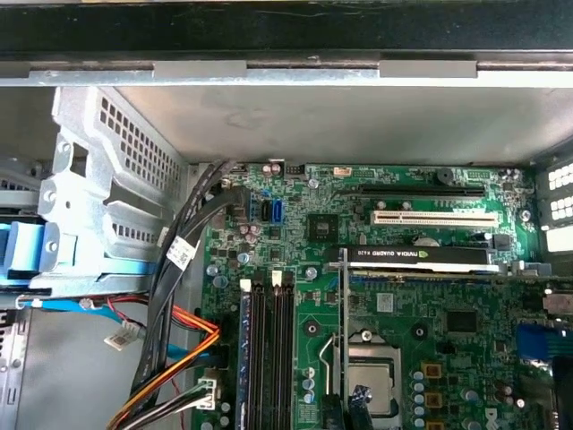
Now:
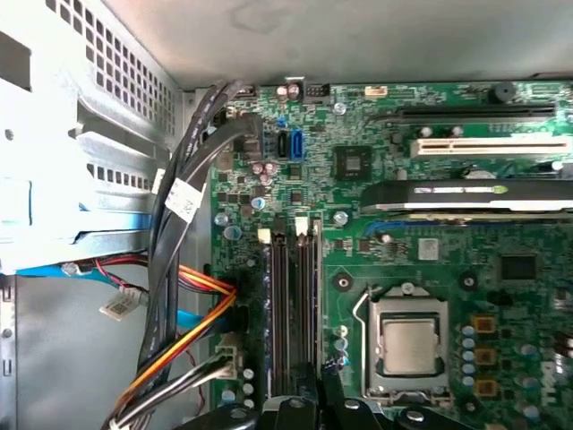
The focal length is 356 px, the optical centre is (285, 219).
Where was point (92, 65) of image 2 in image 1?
[124, 154]
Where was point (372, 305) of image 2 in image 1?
[335, 349]
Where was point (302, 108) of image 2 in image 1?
[283, 182]
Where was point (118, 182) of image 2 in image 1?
[132, 237]
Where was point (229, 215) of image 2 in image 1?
[219, 267]
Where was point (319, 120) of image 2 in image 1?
[296, 192]
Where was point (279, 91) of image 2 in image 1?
[264, 169]
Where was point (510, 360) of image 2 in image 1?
[458, 405]
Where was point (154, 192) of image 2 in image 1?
[158, 245]
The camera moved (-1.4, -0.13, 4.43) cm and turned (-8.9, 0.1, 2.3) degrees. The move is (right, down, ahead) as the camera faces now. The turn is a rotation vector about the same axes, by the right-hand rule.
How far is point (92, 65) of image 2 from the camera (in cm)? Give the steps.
Match in image 1: (124, 154)
Lens distortion: small
Without the rotation = (124, 154) rotated by (8.9, -0.1, -2.3) degrees = (113, 102)
Shift in y = 102 - 65 = 37 px
Pixels from centre = 102 - 219 = -117 px
Depth = (focal length × move down - pixels from centre × move ahead) / shift = (356 × (-0.13) - (-117) × 4.43) / 37 = (-46.28 - (-518.31)) / 37 = 472.03 / 37 = 12.8 cm
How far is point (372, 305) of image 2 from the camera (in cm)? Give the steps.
Match in image 1: (335, 349)
Lens distortion: small
Without the rotation = (335, 349) rotated by (8.9, -0.1, -2.3) degrees = (336, 287)
Shift in x = 336 - 372 = -36 px
Pixels from centre = 336 - 285 = 51 px
Depth = (focal length × move right - pixels from centre × move ahead) / shift = (356 × (-1.4) - 51 × 4.43) / (-36) = (-498.4 - 225.93) / (-36) = -724.33 / (-36) = 20.1 cm
